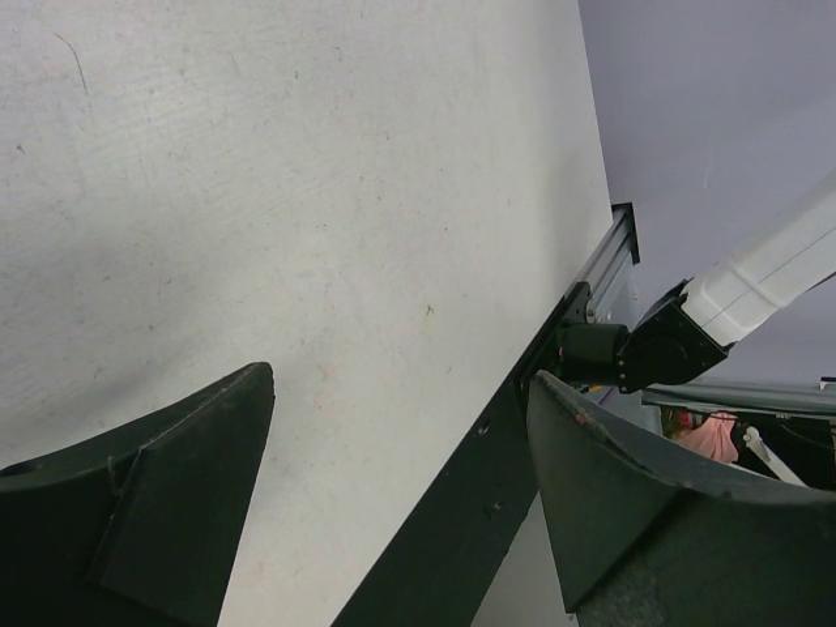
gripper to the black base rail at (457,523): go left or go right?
Right

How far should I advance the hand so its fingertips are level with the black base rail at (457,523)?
Around 4.3 centimeters

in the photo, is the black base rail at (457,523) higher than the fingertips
No

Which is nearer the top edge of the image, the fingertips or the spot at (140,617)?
The fingertips

